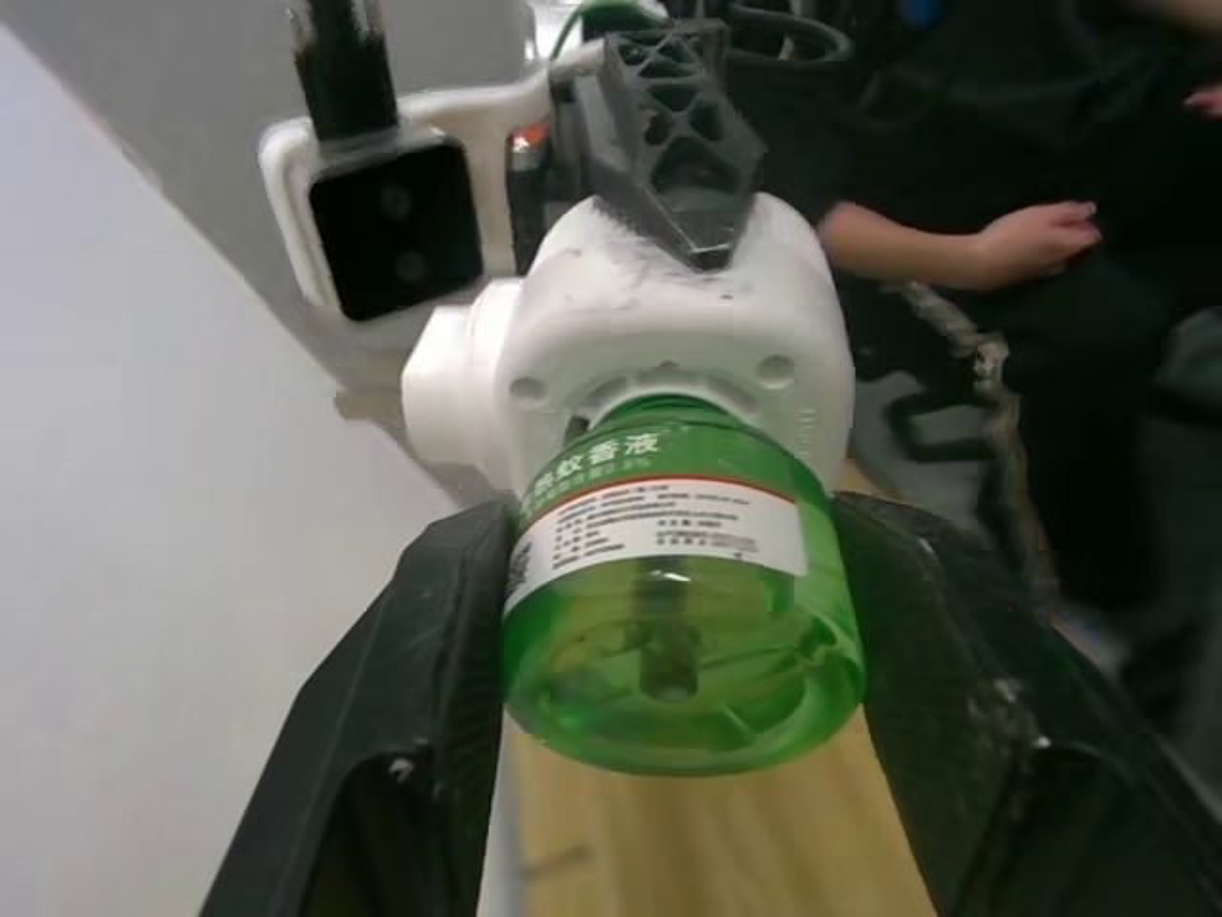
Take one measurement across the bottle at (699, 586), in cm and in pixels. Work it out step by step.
Real size ≈ 3.5 cm
Edge pixels: (508, 586), (848, 586)
Size in the image = 848 - 508 = 340 px
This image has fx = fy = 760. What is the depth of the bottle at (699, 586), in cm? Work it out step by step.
Depth = focal length × real size / size in the image = 760 × 3.5 / 340 = 7.8 cm
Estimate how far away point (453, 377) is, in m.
0.14
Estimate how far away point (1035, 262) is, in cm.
92.3
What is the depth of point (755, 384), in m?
0.10
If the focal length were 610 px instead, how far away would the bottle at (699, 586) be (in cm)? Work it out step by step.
Depth = focal length × real size / size in the image = 610 × 3.5 / 340 = 6.3 cm
